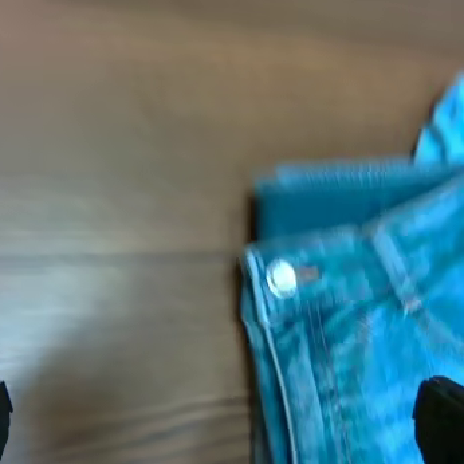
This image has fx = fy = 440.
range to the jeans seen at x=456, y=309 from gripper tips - 196 mm
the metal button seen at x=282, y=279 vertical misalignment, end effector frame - down by 40 mm
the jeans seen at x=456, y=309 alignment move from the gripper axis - right by 134 mm, then down by 62 mm
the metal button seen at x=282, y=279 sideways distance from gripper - right by 36 mm
